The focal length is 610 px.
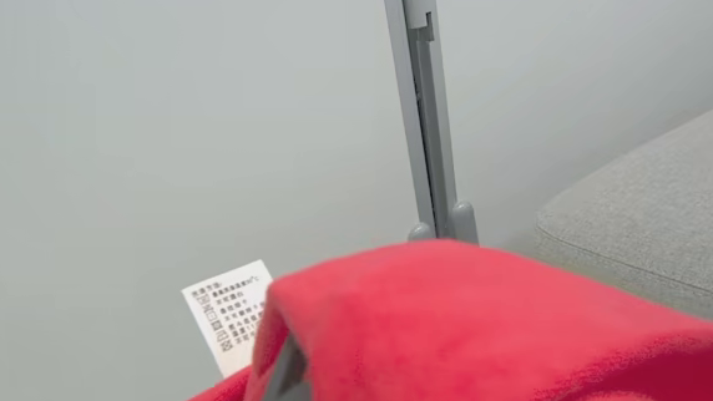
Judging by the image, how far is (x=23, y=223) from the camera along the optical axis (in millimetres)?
547

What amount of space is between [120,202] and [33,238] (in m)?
0.08

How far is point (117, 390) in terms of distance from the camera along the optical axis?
627mm

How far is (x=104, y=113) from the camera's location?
0.57m

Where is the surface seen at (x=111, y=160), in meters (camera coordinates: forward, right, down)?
(0.581, -0.228, -0.037)

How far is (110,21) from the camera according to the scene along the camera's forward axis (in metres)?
0.56

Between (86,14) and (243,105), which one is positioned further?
(243,105)

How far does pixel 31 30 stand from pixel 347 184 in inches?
14.24

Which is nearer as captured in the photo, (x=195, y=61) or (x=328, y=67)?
(x=195, y=61)

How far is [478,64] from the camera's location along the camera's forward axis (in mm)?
823

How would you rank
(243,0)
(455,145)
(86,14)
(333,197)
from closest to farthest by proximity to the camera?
1. (86,14)
2. (243,0)
3. (333,197)
4. (455,145)

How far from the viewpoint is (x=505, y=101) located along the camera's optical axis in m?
0.87

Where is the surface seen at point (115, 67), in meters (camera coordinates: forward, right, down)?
(0.568, -0.216, -0.119)

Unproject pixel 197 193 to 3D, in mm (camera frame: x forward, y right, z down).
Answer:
(636, -162, -6)

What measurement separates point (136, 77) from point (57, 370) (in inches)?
11.51

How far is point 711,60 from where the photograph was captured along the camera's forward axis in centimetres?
115.3

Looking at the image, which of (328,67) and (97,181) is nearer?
(97,181)

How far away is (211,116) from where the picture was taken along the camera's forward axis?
62.8 cm

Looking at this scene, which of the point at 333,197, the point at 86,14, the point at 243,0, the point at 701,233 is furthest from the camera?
the point at 333,197

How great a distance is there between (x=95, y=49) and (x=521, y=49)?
557 millimetres

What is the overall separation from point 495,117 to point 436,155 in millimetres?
110

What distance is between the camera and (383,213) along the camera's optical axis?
788 millimetres

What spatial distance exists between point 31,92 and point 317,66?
11.23 inches
